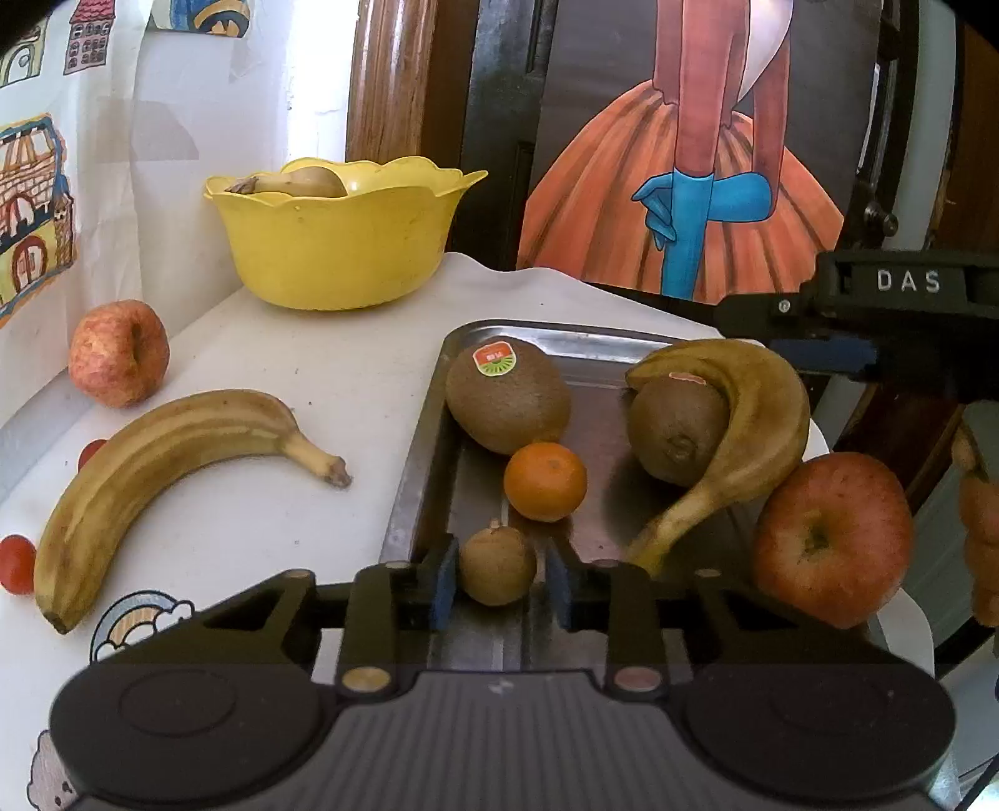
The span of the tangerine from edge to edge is 3 cm.
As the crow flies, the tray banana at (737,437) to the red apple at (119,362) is 29 cm.
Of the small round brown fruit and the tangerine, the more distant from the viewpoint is the tangerine.
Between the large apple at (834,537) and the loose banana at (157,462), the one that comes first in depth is the large apple.
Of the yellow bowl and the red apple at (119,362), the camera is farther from the yellow bowl.
